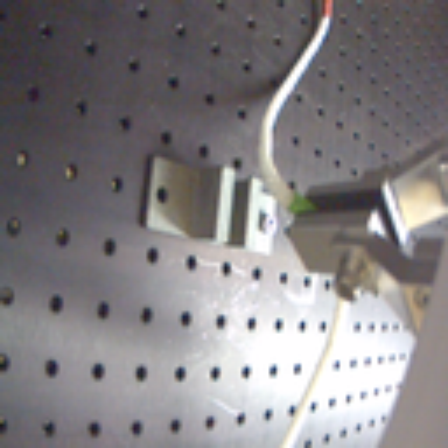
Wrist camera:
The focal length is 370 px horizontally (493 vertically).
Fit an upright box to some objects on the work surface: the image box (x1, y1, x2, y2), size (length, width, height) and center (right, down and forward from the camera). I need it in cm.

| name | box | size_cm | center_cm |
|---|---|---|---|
| silver metal bracket | [144, 158, 276, 256] | [9.0, 3.1, 3.0] | [0.3, -0.5, 20.9] |

